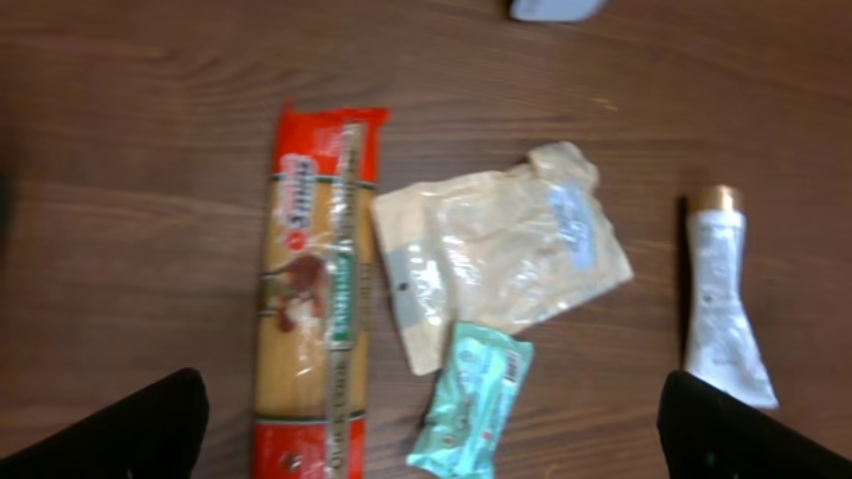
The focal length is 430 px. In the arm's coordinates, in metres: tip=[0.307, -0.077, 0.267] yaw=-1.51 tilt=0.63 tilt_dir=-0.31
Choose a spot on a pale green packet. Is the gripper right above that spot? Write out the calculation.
Pale green packet: at (489, 359)
Where the gripper would land: (343, 323)
Gap right in the picture ≈ 0.120 m
Gap up in the picture ≈ -0.030 m
Picture right, in the arm's axes = (cos(yaw), sin(yaw)) = (cos(-1.51), sin(-1.51)) = (0.061, -0.998)
Picture up, in the arm's axes = (-sin(yaw), cos(yaw)) = (0.998, 0.061)
Move = gap right · picture right + gap up · picture up = 0.120 · (0.061, -0.998) + (-0.030) · (0.998, 0.061) = (-0.023, -0.122) m
Target = tip + move = (0.307, -0.077) + (-0.023, -0.122) = (0.284, -0.199) m
Distance to move = √((-0.023)² + (-0.122)²) = 0.124 m
Lined up (within 0.02 m)? 0.124 ≥ 0.02, so no
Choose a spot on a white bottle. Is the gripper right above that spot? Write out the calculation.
White bottle: at (723, 361)
Where the gripper would land: (343, 323)
Gap right in the picture ≈ 0.356 m
Gap up in the picture ≈ -0.038 m
Picture right, in the arm's axes = (cos(yaw), sin(yaw)) = (cos(-1.51), sin(-1.51)) = (0.061, -0.998)
Picture up, in the arm's axes = (-sin(yaw), cos(yaw)) = (0.998, 0.061)
Move = gap right · picture right + gap up · picture up = 0.356 · (0.061, -0.998) + (-0.038) · (0.998, 0.061) = (-0.016, -0.358) m
Target = tip + move = (0.307, -0.077) + (-0.016, -0.358) = (0.291, -0.435) m
Distance to move = √((-0.016)² + (-0.358)²) = 0.358 m
Lined up (within 0.02 m)? 0.358 ≥ 0.02, so no
